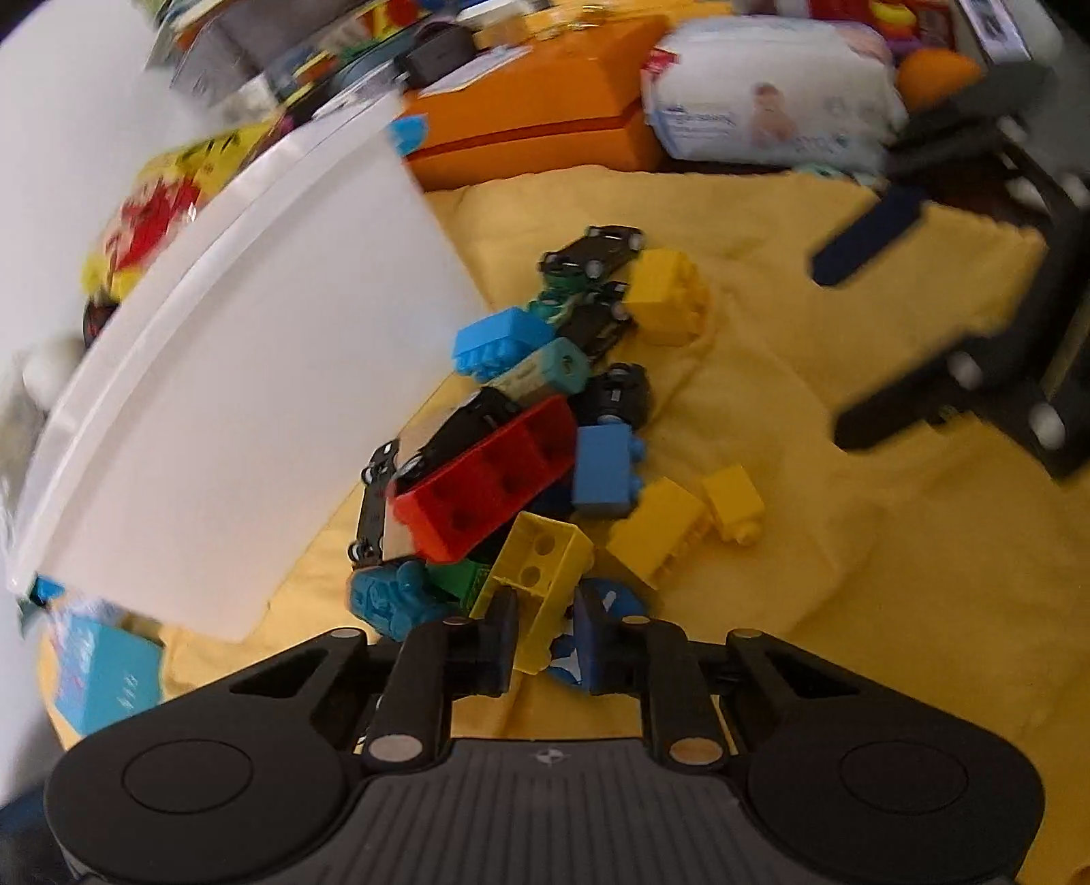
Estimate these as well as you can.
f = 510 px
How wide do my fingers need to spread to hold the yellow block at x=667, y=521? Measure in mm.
21 mm
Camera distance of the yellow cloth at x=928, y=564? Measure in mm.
128 mm
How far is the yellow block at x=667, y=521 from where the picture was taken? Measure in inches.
6.2 in
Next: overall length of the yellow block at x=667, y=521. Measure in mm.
31 mm
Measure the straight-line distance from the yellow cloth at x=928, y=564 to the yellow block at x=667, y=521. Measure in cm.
9.1 cm
